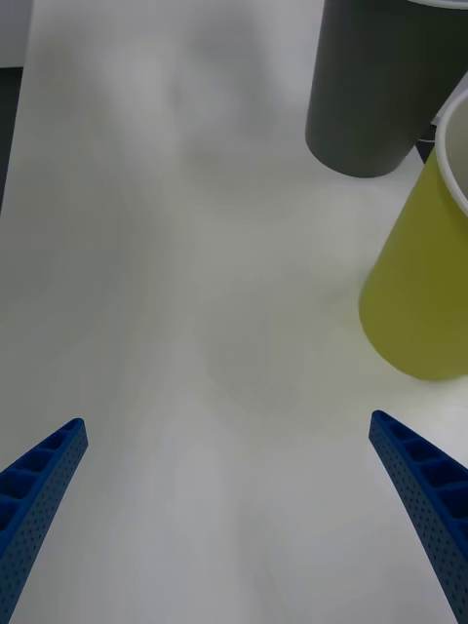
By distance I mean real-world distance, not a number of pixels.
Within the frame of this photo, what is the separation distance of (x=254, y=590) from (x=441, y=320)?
0.287 m

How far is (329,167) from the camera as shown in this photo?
56.8cm

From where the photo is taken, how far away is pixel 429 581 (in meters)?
0.344

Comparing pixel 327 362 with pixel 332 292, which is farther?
pixel 332 292

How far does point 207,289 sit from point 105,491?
0.242 meters

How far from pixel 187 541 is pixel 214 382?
151 millimetres

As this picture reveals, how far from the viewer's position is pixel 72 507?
348 millimetres

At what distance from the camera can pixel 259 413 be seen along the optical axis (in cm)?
40.3

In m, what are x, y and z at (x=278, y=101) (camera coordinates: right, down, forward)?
(0.080, -0.355, 0.633)

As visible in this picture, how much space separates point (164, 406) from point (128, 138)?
1.323 feet

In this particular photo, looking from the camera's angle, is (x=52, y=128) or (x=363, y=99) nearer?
(x=363, y=99)

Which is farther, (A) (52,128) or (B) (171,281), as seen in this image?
(A) (52,128)

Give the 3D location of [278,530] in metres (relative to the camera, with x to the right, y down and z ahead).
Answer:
(0.045, 0.201, 0.355)

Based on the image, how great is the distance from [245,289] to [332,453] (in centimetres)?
20.9

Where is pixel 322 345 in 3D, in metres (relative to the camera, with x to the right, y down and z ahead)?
(0.106, 0.035, 0.442)

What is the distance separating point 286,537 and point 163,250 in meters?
0.346

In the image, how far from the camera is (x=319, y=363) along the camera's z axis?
0.432m

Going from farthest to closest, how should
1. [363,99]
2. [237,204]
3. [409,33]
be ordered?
1. [237,204]
2. [363,99]
3. [409,33]

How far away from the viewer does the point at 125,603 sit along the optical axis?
0.320 meters

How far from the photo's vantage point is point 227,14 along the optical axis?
2.424 ft

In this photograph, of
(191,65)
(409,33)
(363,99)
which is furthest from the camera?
(191,65)

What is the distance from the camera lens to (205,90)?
633 millimetres

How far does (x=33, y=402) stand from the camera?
38.5cm
